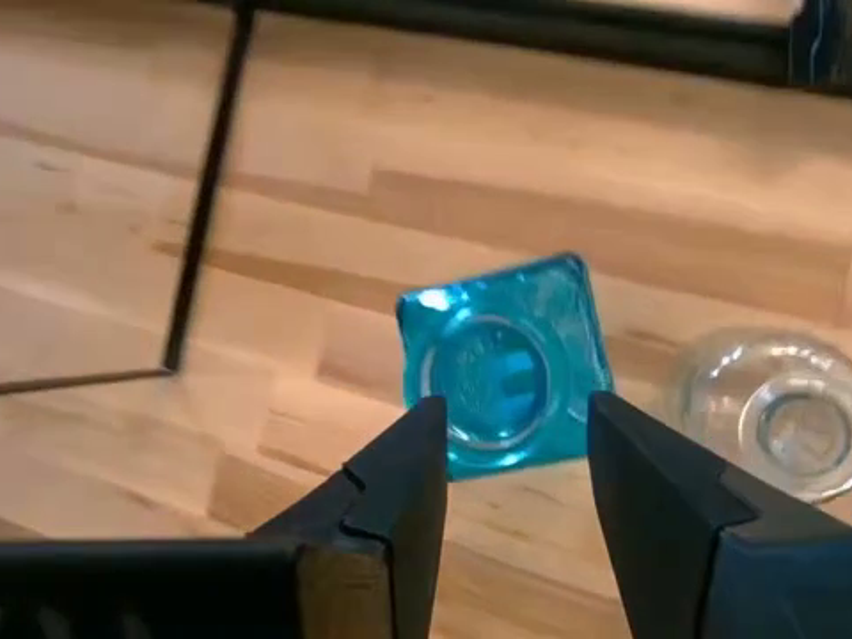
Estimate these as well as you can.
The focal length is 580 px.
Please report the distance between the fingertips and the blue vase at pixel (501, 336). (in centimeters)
6.3
